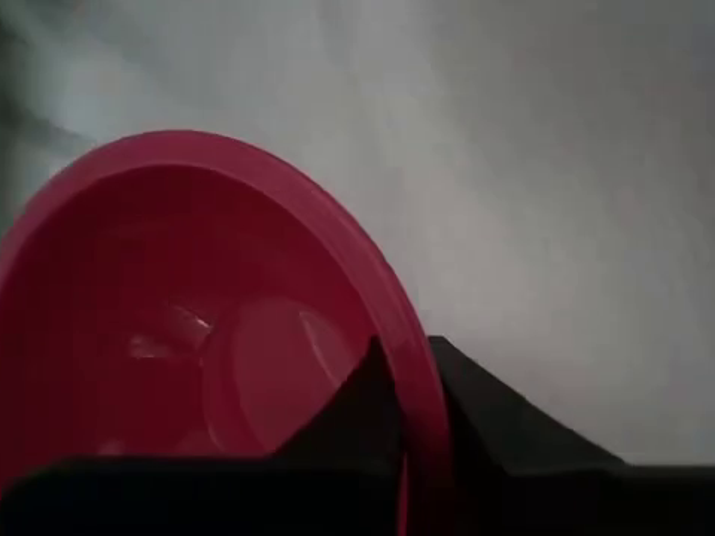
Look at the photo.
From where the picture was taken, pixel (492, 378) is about 7.9cm away.
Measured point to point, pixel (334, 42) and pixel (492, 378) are 25.3cm apart.
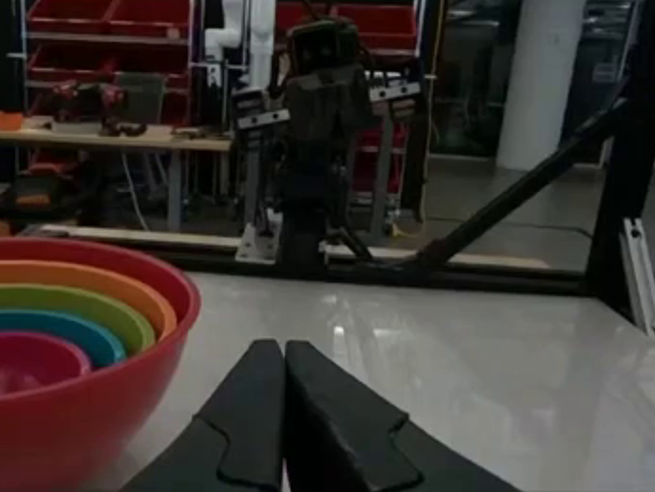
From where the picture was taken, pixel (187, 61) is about 353.2cm away.
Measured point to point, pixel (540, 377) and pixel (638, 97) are 33.6cm apart.
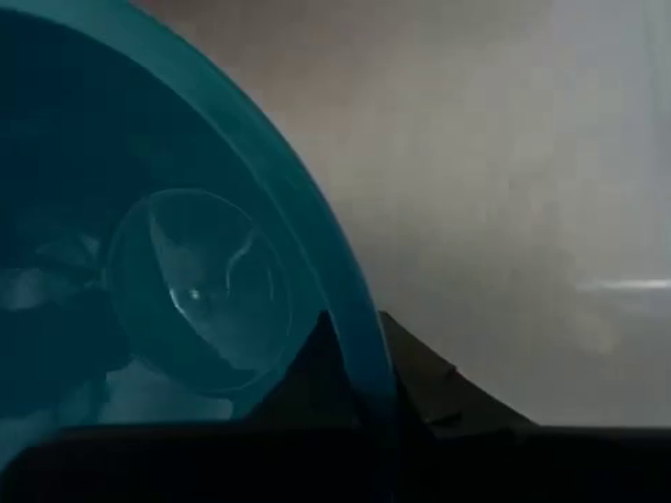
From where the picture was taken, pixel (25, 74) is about 10.9cm away.
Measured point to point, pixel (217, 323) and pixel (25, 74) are 8.5cm apart.
